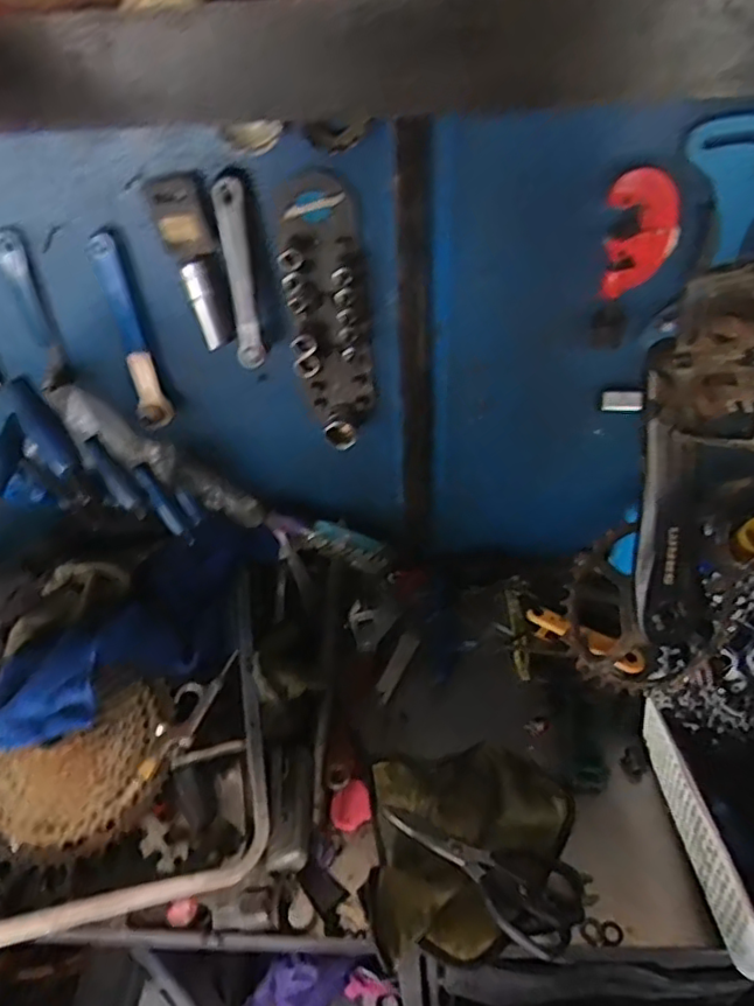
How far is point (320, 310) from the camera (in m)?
0.617
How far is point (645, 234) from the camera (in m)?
0.555
